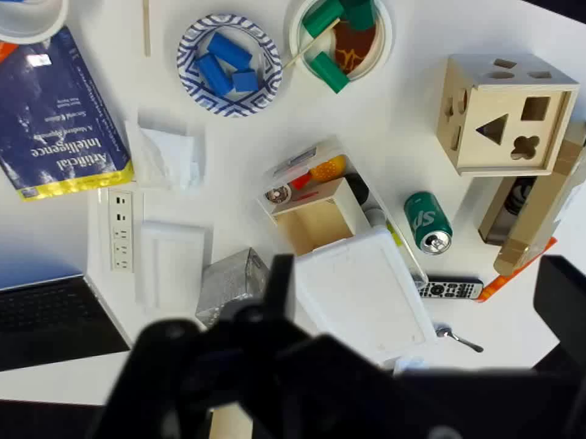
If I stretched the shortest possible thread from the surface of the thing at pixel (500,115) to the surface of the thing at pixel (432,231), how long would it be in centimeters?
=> 11
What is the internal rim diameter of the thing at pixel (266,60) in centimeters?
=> 13
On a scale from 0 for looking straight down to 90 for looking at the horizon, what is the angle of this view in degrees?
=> 35
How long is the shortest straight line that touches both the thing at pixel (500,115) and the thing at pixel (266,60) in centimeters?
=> 26
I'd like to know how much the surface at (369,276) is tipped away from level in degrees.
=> 0
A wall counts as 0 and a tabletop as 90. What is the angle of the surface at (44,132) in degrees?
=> 89
